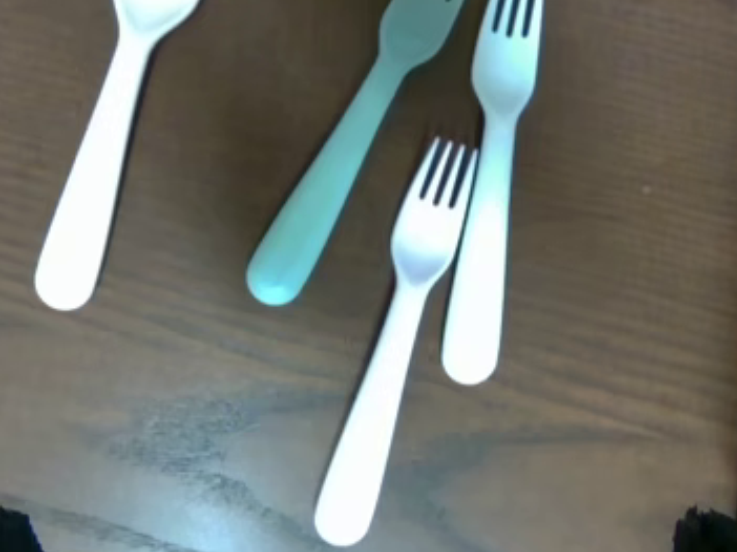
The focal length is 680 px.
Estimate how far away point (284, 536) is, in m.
0.27
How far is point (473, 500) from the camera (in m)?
0.27
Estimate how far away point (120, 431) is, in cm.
26.3
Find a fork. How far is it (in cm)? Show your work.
Pixel: (425, 236)
Opposite edges: (339, 543), (452, 143)
Apparent size = sqrt((452 - 339)^2 + (543 - 143)^2) = 416 px
Actual size: about 16.4 cm
Depth = focal length * actual size / apparent size = 680 * 16.4 / 416 = 26.8 cm
